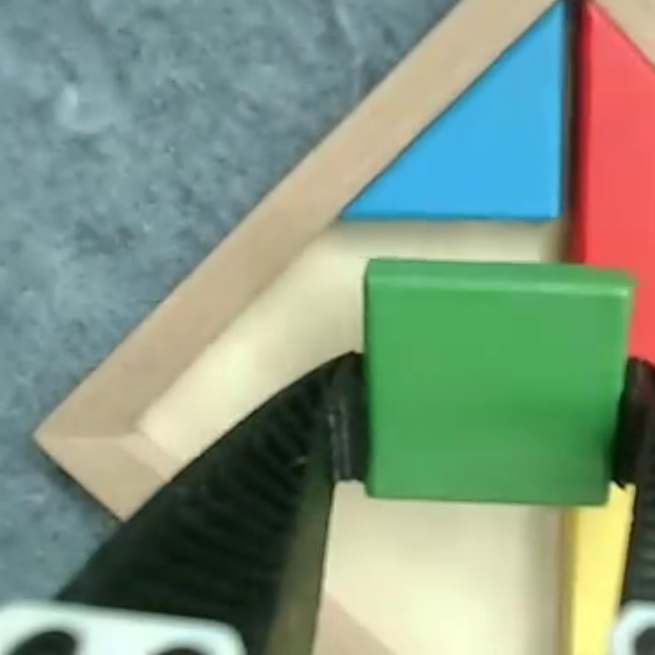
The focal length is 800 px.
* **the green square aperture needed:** 3.5 cm.
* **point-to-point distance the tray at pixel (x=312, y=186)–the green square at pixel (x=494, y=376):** 4.1 cm.
